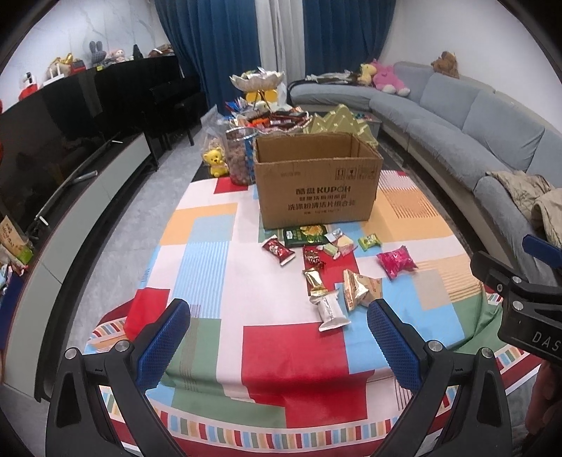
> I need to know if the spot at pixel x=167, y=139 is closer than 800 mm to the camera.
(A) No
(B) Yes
(A) No
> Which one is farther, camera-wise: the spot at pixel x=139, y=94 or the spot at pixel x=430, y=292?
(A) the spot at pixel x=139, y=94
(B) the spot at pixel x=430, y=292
(A) the spot at pixel x=139, y=94
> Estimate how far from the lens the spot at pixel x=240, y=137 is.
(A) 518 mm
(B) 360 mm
(A) 518 mm
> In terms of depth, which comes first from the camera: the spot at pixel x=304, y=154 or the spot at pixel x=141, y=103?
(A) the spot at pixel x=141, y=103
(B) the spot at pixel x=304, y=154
(B) the spot at pixel x=304, y=154
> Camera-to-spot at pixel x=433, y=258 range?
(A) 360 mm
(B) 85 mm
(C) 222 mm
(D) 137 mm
(A) 360 mm
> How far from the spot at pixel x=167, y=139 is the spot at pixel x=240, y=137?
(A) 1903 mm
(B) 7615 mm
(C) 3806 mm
(A) 1903 mm
